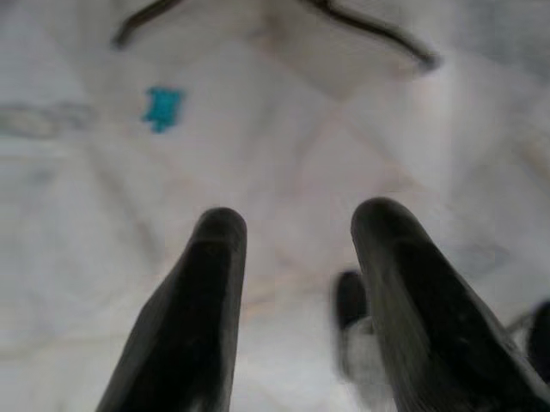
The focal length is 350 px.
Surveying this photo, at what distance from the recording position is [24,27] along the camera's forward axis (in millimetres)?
771

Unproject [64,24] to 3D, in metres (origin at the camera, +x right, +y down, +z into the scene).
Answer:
(-0.470, -0.402, 0.761)

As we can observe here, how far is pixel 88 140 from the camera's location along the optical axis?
73.2 centimetres

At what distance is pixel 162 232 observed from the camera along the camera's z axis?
0.671 metres

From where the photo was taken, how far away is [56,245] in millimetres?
725

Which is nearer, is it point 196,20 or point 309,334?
point 309,334

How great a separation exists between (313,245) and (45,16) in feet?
2.531

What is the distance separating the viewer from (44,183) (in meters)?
0.741

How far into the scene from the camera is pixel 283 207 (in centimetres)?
63.7

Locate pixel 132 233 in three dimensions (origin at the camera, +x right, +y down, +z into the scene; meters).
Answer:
(-0.286, 0.052, 0.685)

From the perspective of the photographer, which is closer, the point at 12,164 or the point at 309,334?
the point at 309,334

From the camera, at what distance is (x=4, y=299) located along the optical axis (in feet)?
2.407

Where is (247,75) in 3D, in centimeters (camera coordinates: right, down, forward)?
(-6.4, -27.3, 72.5)

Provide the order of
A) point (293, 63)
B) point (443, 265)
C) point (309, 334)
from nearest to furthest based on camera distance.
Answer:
point (443, 265) < point (309, 334) < point (293, 63)

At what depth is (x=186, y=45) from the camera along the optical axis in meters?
0.735

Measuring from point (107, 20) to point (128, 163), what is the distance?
1.068ft

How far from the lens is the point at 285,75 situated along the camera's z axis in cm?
71.9

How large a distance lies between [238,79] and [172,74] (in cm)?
13.9

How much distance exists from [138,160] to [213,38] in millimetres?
302

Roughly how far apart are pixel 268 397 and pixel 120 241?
15.90 inches

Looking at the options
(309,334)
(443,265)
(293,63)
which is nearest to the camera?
(443,265)

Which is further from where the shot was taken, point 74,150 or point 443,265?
point 74,150

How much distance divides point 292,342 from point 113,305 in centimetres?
35.7
